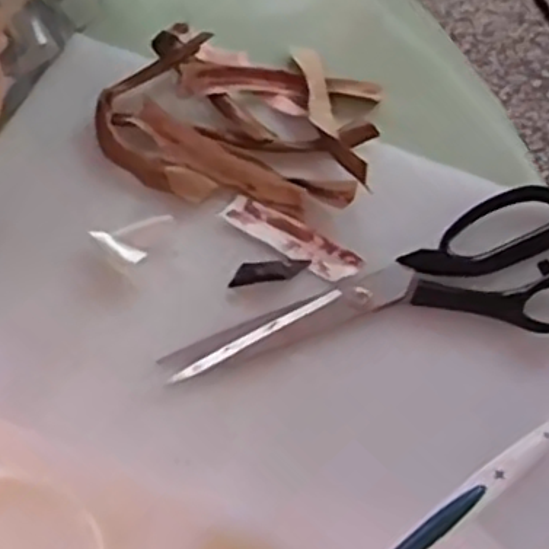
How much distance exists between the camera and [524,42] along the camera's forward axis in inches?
55.45

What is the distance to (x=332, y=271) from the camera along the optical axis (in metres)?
0.443

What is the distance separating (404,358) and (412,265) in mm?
48

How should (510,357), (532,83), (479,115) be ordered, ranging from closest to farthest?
(510,357) < (479,115) < (532,83)

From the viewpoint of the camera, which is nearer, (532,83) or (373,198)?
(373,198)

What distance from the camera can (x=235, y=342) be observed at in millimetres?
426

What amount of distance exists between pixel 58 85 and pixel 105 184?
2.97 inches

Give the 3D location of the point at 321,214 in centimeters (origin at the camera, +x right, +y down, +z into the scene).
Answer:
(2.4, -3.1, 45.3)

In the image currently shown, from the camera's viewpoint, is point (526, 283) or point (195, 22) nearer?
point (526, 283)

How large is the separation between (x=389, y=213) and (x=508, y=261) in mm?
66

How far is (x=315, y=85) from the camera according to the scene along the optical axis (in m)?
0.495

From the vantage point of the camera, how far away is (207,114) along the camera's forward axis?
479 mm

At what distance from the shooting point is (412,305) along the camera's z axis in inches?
16.99

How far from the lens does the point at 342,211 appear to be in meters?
0.451

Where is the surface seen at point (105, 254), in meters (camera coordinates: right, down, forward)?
(-0.085, -0.010, 0.444)

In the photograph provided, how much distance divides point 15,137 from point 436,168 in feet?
0.748

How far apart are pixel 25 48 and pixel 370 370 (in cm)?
25.7

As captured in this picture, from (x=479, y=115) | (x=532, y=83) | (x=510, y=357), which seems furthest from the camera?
(x=532, y=83)

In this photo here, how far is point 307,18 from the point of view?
526 millimetres

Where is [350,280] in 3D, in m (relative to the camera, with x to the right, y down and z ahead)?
(0.038, 0.003, 0.439)

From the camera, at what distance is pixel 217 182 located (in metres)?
0.461
